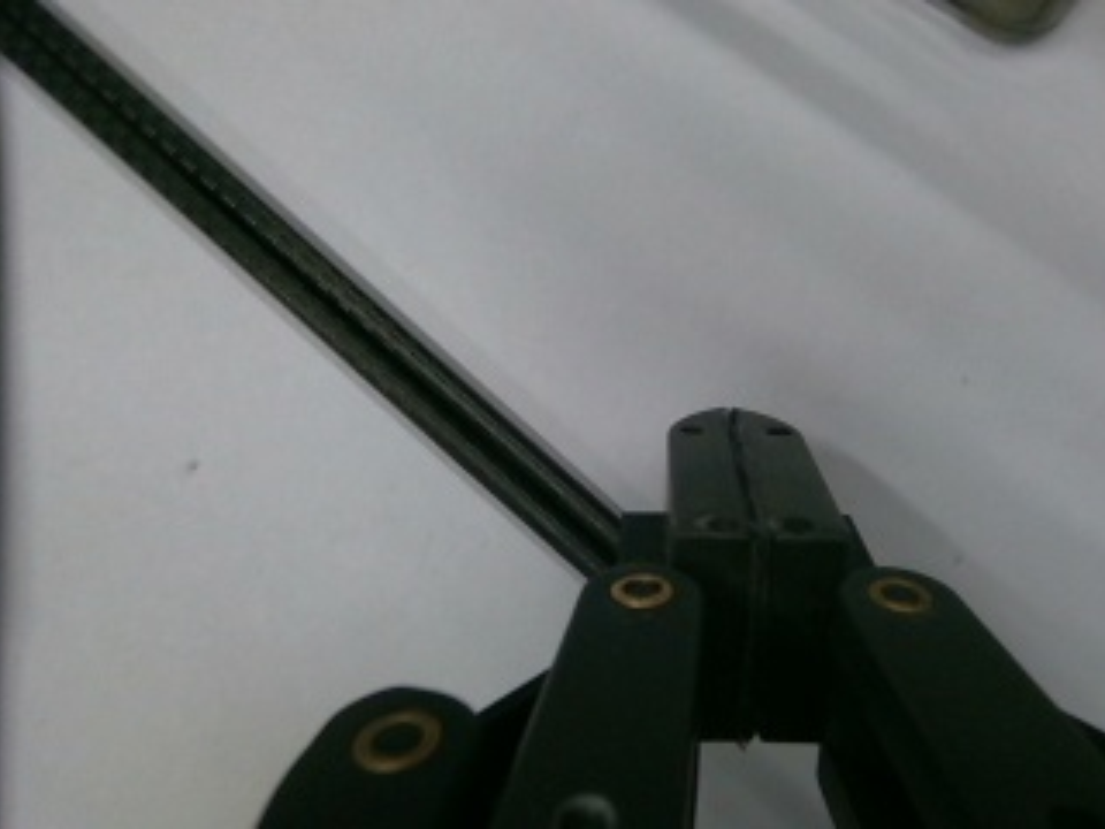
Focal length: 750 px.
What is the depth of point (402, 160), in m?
0.124
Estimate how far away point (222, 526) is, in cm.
10.9
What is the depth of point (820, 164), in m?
0.122
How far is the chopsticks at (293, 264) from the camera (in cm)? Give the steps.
Physical size ≈ 1.0 cm
Endpoints: (269, 292), (313, 243)
Size in the image = sqrt((313 - 269)^2 + (292 - 243)^2) = 66 px
Distance from the camera = focal length * physical size / size in the image = 750 * 1.0 / 66 = 11.4 cm
